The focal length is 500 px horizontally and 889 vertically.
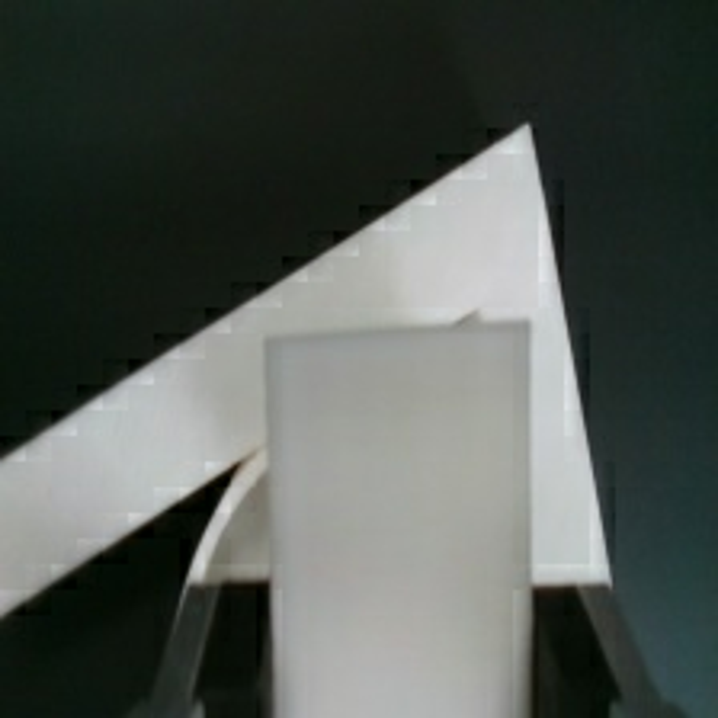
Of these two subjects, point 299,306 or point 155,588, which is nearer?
point 299,306

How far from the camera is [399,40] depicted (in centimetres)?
15.0

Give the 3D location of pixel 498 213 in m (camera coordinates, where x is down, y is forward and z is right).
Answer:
(-0.019, 0.125, 0.033)

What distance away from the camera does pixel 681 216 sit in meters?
0.158

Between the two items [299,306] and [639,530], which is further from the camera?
[639,530]

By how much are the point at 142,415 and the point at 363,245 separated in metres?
0.058

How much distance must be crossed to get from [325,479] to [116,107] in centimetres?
10.8

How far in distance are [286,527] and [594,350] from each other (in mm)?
118

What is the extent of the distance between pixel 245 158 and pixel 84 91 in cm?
4.6

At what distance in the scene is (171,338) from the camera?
15.2 cm

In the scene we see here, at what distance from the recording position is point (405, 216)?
123mm

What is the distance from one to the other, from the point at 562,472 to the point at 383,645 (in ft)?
0.230

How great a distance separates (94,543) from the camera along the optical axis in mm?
123

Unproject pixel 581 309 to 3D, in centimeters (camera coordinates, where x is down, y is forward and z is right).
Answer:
(-0.8, 15.8, 6.8)

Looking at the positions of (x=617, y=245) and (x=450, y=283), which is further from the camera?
(x=617, y=245)

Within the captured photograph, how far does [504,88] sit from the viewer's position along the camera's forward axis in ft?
0.501

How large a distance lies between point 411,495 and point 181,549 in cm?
10.3

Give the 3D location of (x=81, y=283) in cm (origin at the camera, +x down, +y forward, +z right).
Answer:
(-1.2, 15.0, -8.3)

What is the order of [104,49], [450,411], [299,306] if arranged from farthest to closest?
[104,49] → [299,306] → [450,411]

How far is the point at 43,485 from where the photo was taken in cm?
12.1

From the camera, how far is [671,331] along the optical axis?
16.0 cm

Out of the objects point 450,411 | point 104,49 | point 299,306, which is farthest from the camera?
point 104,49

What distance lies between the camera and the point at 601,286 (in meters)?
0.158
